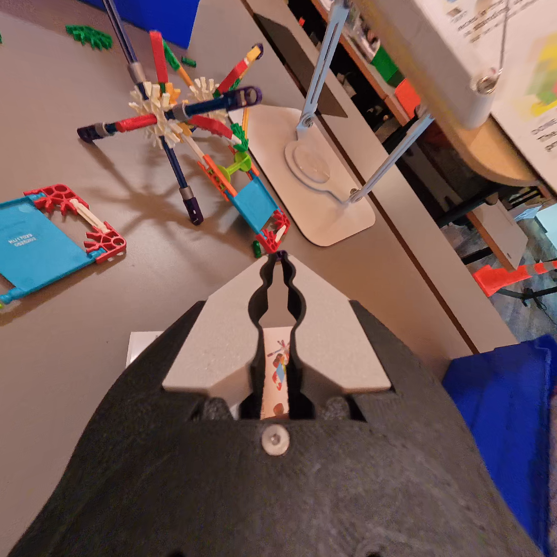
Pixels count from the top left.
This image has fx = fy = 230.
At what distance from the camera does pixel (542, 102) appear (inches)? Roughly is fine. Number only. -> 6
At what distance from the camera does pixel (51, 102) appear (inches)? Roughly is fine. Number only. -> 8
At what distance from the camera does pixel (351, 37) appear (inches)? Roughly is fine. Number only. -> 60
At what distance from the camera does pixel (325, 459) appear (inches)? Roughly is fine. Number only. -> 2
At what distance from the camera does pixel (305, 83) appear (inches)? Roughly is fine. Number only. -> 17
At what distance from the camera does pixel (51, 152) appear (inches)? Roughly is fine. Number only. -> 7
